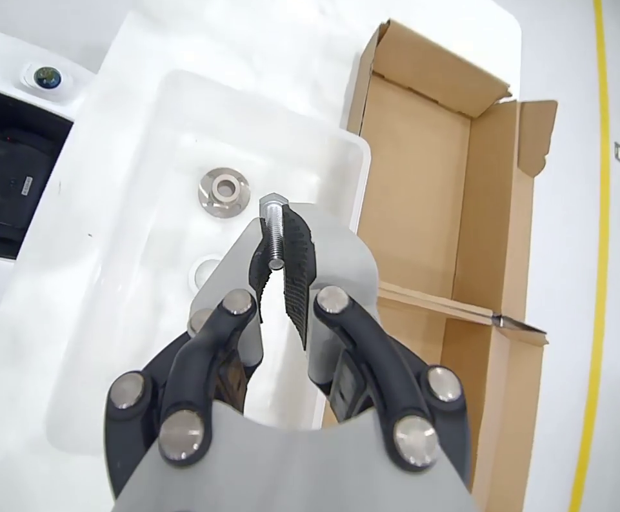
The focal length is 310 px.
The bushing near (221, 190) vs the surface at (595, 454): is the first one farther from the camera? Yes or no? no
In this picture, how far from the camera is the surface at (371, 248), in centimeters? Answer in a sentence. It's about 39.5 cm away.
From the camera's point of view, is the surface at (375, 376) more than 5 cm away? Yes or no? yes
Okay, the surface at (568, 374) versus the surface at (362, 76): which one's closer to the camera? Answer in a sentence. The nearer one is the surface at (362, 76).
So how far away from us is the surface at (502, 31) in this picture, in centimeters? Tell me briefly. Roughly 51.8 cm from the viewpoint.
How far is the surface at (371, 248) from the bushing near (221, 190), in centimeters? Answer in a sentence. I'd say 19.4 cm.
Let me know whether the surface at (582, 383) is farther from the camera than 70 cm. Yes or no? yes
